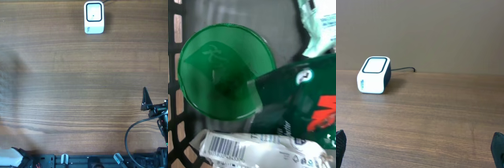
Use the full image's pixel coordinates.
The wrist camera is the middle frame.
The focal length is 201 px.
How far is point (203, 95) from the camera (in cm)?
13.4
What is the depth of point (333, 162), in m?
0.235
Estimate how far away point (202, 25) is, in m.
0.204
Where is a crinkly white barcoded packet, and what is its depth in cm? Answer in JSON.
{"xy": [264, 153], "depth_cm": 16.6}
